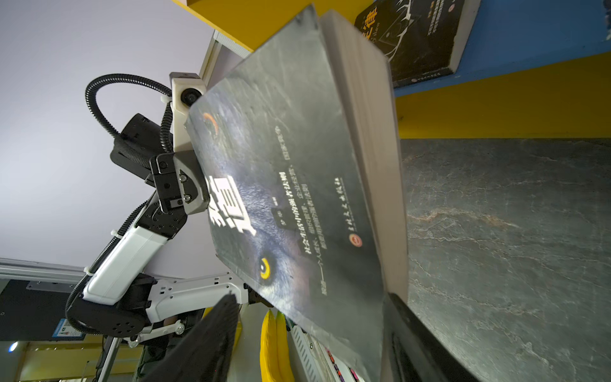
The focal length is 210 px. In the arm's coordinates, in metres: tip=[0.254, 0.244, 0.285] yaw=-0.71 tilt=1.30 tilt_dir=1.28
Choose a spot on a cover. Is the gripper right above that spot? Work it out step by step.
Cover: pixel (298, 198)
Going straight down, the gripper lands at: (521, 326)
Gap right in the image ≈ 0.006 m, ignoring height (the point only appears left of the landing spot because of the viewpoint)
Gap up in the image ≈ 0.045 m
Image right, in the arm's axes = (cos(yaw), sin(yaw)) = (cos(-0.71), sin(-0.71)) = (0.758, -0.652)
Image up, in the arm's axes = (-sin(yaw), cos(yaw)) = (0.652, 0.758)
Move = gap right × image right + gap up × image up = 0.006 × (0.758, -0.652) + 0.045 × (0.652, 0.758) = (0.034, 0.030) m
Goal = tip + move = (0.254, 0.244) + (0.034, 0.030) = (0.288, 0.274) m
Distance to move = √(0.034² + 0.030²) = 0.045 m
Lined up (within 0.02 m)? 0.045 ≥ 0.02, so no
